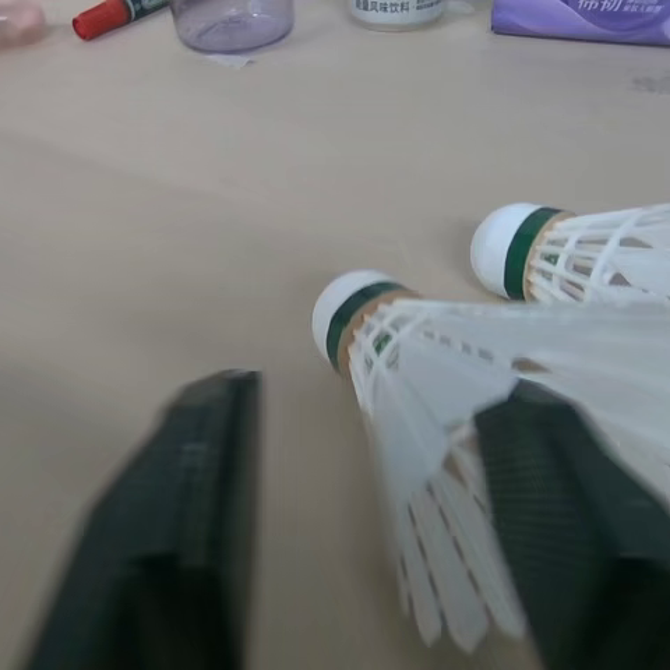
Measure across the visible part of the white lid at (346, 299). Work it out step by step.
Physical span ≈ 2.3 cm
Opposite edges: (314, 338), (370, 270)
Span in the image = √((370 − 314)² + (338 − 270)²) = 88 px
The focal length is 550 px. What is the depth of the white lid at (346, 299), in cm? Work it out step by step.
Depth = focal length × physical span ÷ span in the image = 550 × 2.3 ÷ 88 = 14.4 cm
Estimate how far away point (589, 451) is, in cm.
6.8
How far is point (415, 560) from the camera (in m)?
0.09
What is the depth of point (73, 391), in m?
0.14
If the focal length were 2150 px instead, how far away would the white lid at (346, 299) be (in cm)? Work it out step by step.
Depth = focal length × physical span ÷ span in the image = 2150 × 2.3 ÷ 88 = 56.2 cm
